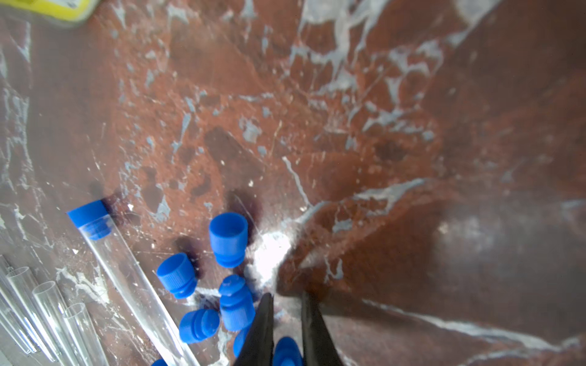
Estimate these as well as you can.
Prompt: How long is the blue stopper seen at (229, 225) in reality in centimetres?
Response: ~2.3 cm.

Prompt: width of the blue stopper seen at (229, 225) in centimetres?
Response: ~1.5 cm.

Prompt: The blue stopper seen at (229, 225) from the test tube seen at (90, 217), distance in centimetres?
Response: ~9.7 cm.

